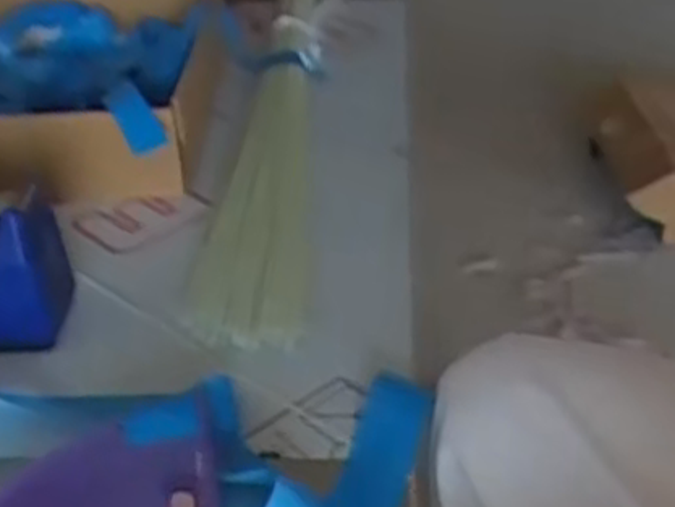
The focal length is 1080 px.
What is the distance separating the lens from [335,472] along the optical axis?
23.69 inches

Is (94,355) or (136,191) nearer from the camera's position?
(94,355)

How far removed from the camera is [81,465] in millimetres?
576

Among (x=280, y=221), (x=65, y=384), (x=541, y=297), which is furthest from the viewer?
(x=541, y=297)

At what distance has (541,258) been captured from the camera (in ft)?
5.63

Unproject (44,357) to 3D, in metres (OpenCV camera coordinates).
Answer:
(-0.186, 0.066, 0.680)

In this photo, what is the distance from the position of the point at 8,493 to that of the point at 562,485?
11.19 inches

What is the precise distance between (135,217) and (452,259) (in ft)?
2.89

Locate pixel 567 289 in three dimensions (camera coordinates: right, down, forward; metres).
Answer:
(0.346, 0.054, 1.639)

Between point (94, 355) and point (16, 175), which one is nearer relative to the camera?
point (94, 355)

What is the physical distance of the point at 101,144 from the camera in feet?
2.71

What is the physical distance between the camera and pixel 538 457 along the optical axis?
0.53 m

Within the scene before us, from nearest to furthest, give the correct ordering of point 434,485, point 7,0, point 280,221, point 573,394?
point 573,394 < point 434,485 < point 280,221 < point 7,0

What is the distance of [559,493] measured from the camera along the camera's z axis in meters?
0.52

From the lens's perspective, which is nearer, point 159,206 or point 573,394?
point 573,394

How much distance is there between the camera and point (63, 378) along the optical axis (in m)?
0.67

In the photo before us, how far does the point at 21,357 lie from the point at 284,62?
1.606ft

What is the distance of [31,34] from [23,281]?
45.8cm

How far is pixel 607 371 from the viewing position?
54.3 centimetres

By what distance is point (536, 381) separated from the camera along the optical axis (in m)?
0.55

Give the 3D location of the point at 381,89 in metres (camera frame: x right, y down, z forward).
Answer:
(0.054, -0.202, 1.334)

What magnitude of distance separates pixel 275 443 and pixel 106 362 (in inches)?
5.39

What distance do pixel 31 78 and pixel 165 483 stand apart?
0.59m
